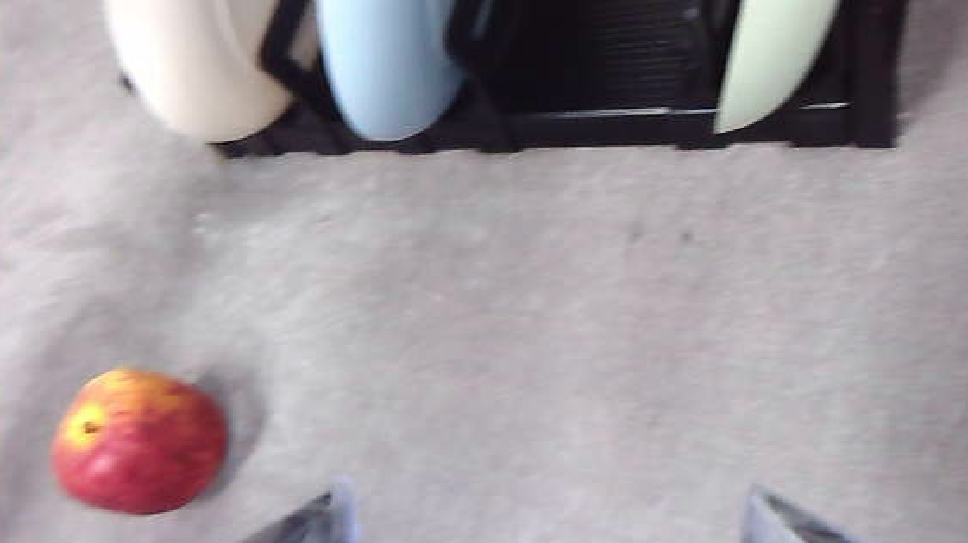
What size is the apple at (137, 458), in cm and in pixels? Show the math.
Physical size: about 7.0 cm
Edges: (127, 513), (155, 372)
Size in the image = sqrt((155 - 127)^2 + (513 - 372)^2) = 144 px
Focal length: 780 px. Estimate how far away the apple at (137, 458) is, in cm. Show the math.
Depth = focal length * physical size / size in the image = 780 * 7.0 / 144 = 37.9 cm
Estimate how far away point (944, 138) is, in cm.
30.8
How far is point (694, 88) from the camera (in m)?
0.339
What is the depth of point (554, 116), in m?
0.372
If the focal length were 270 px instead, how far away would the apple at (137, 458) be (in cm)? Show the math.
Depth = focal length * physical size / size in the image = 270 * 7.0 / 144 = 13.1 cm
